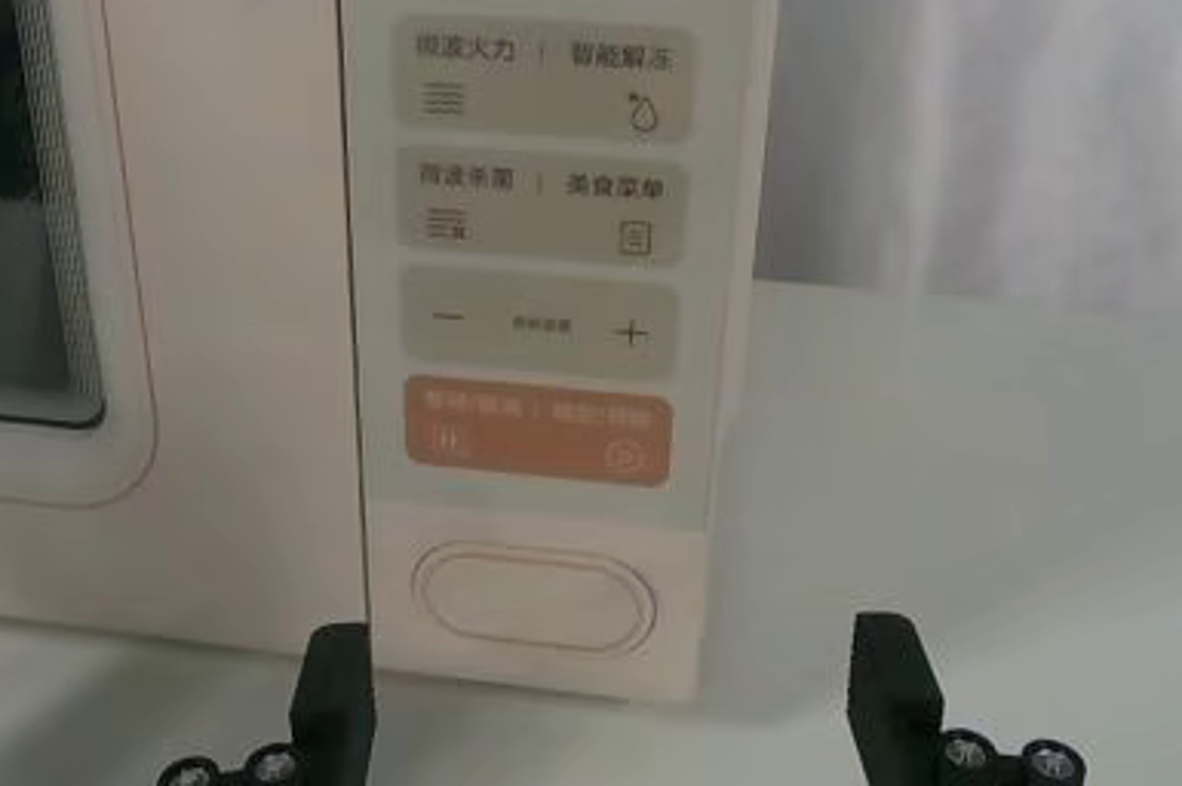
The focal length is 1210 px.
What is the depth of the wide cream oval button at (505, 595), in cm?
28.7
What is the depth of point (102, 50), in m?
0.245
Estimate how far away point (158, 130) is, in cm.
25.1
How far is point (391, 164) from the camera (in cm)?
24.5
